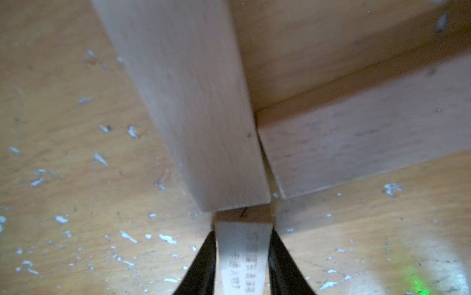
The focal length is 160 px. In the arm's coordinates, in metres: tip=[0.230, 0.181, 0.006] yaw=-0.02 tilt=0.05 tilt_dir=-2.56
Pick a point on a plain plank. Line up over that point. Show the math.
Plain plank: pixel (373, 123)
Going straight down, the gripper lands at: (238, 240)
Gap right in the image ≈ 0.042 m
Gap up in the image ≈ 0.072 m
Image right, in the arm's axes = (cos(yaw), sin(yaw)) = (cos(-0.02), sin(-0.02)) = (1.000, -0.020)
Image up, in the arm's axes = (-sin(yaw), cos(yaw)) = (0.020, 1.000)
Move = gap right × image right + gap up × image up = 0.042 × (1.000, -0.020) + 0.072 × (0.020, 1.000) = (0.043, 0.071) m
Goal = tip + move = (0.230, 0.181) + (0.043, 0.071) = (0.273, 0.252) m
Distance to move = √(0.043² + 0.071²) = 0.083 m
Lined up before moving (within 0.02 m)? 0.083 ≥ 0.02, so no
